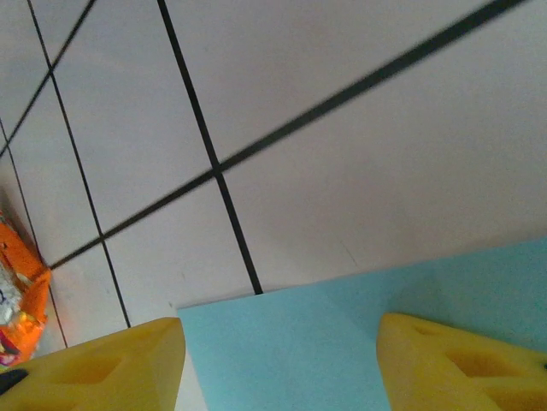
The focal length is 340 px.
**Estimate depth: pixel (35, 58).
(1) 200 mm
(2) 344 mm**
(1) 200 mm

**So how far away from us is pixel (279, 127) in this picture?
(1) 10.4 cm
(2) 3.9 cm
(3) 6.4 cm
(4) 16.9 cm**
(1) 10.4 cm

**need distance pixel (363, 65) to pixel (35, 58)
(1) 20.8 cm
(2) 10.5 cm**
(1) 20.8 cm

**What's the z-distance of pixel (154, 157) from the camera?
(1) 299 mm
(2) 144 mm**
(2) 144 mm

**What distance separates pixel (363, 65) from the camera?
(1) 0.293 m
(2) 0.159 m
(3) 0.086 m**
(3) 0.086 m

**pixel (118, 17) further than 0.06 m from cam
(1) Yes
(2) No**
(1) Yes

